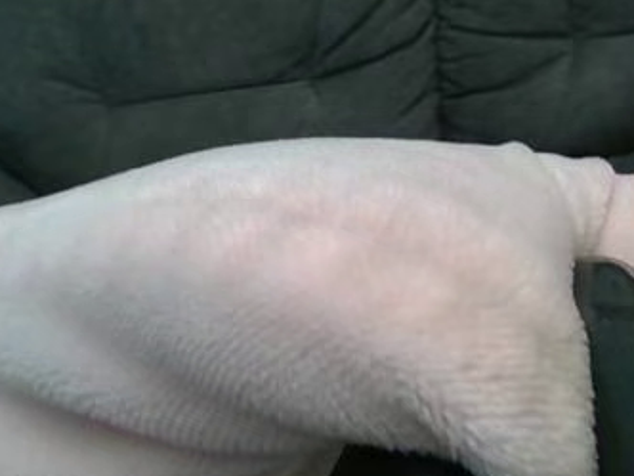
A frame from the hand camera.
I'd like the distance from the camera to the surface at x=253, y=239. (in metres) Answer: around 0.065 metres
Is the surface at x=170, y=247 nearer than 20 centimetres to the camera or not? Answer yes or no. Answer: yes
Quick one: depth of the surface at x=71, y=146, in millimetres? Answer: around 888 millimetres
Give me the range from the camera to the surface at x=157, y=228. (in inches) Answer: around 2.8 inches
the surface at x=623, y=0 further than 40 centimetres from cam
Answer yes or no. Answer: yes
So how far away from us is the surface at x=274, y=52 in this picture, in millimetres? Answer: around 853 millimetres
